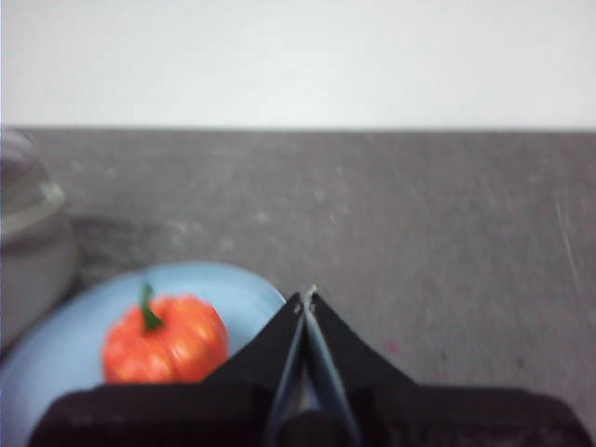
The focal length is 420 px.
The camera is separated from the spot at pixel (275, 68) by 29.3in.
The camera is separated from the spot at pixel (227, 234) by 18.5in.
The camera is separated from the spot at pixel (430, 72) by 27.5in.
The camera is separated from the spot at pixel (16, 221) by 11.4in.
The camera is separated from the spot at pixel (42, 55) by 31.7in.
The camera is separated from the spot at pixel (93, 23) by 29.9in.
